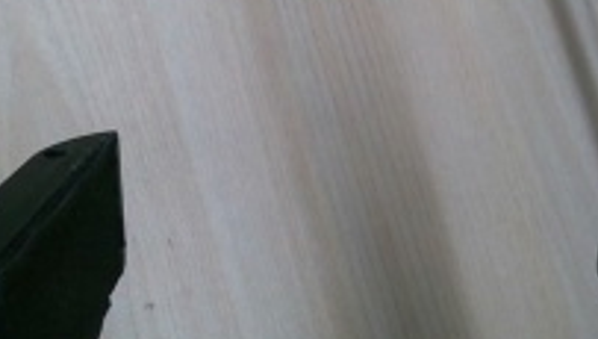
Compute the norm of the vector from the spot at pixel (393,169) to the spot at pixel (416,257). Use centimetres. Number only.
2.3
So how far away from us is the spot at pixel (319,137) in this picture (centimetres)? Number only.
16.7
Estimate the distance between the camera and the spot at pixel (522,101). Use centimetres. Number only.
16.2
Taking 9 cm as the threshold, is the spot at pixel (534,222) beyond it from the camera? Reply YES or NO.
YES
Could you work out the distance between the spot at pixel (522,101) and the spot at pixel (319,137) (centimetres)? Number only.
5.3
Distance of the spot at pixel (416,257) from the lens (centimetres)? Number only.
16.5
